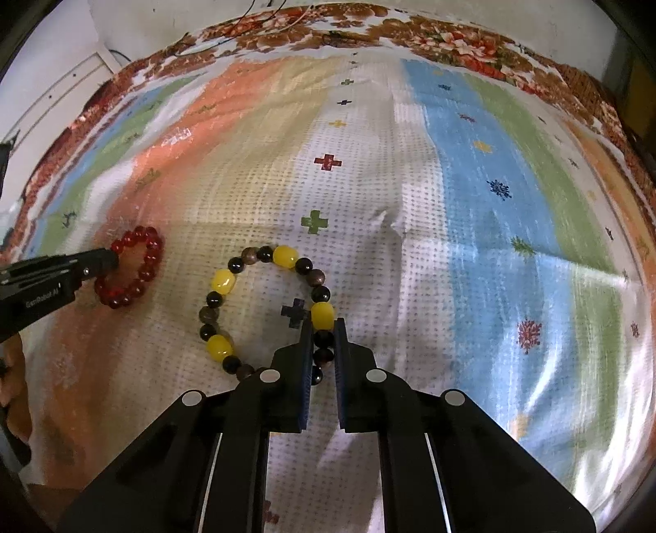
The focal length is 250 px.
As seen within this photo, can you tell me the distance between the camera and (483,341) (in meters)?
0.11

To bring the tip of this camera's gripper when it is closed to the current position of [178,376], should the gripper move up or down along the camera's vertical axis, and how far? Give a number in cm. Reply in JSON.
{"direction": "down", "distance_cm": 2.5}

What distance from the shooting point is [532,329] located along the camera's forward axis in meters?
0.11

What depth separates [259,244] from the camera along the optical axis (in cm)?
14.9

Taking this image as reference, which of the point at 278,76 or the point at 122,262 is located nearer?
the point at 122,262

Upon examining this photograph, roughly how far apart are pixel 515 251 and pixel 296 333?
0.15 meters

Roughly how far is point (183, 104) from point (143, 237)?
0.875ft

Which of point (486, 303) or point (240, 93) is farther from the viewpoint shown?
point (240, 93)

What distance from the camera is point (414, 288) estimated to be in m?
0.13

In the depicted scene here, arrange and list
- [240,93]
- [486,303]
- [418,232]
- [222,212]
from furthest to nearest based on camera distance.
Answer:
1. [240,93]
2. [222,212]
3. [418,232]
4. [486,303]

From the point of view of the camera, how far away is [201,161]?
0.651 feet

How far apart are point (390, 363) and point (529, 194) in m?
0.19

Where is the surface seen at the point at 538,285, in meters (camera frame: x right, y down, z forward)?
(0.142, 0.012, 0.125)

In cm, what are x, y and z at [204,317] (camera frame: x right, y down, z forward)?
(-6.9, 2.7, 12.8)

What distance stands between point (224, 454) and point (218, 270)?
0.368ft

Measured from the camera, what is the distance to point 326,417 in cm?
10.5

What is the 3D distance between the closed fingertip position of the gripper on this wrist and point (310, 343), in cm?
2.9

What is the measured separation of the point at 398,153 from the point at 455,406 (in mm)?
177

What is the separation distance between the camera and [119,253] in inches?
6.21

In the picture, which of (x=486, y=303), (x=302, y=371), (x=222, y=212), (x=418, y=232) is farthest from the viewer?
(x=222, y=212)

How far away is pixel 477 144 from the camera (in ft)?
0.62

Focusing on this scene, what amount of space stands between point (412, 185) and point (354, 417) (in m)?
0.15

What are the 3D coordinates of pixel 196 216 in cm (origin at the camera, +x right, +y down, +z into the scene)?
(-9.6, -3.9, 16.6)

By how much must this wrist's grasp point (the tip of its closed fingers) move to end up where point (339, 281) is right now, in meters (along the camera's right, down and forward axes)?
(0.006, -0.029, 0.006)

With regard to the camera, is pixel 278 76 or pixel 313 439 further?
pixel 278 76

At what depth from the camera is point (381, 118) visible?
8.08 inches

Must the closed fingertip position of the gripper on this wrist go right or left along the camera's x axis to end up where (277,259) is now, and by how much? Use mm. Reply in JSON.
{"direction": "left", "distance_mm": 29}
